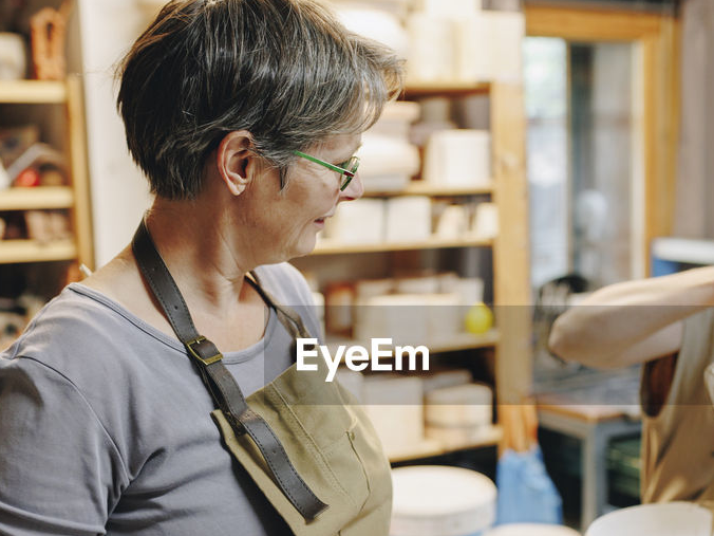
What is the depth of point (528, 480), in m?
3.18
